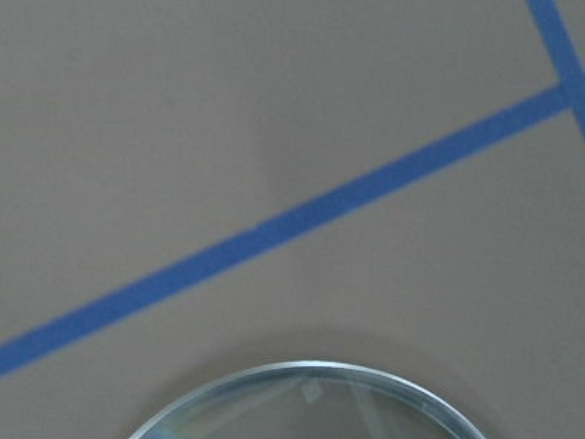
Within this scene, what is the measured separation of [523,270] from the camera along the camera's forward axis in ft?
0.812

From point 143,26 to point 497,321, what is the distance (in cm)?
16.7

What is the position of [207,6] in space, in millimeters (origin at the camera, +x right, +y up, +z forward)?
(-30, 75, 240)

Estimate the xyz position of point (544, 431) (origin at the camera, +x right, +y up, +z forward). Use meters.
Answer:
(0.096, -0.080, 0.246)

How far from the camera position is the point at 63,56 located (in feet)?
0.770

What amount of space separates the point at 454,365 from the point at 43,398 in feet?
0.489

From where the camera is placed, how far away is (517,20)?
251 mm

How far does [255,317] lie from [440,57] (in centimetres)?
11.7

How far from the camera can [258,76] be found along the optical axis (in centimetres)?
24.1

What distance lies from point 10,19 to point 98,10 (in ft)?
0.098

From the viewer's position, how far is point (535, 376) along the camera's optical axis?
246mm

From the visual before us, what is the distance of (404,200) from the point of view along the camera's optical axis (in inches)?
9.62

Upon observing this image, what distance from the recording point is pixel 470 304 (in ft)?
0.804

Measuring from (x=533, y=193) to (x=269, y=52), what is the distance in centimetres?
11.1

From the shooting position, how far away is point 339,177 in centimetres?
24.2

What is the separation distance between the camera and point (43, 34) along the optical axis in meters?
0.234

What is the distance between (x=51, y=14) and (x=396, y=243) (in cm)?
14.5

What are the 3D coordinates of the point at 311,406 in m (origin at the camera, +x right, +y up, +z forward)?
(0.007, -0.069, 0.238)
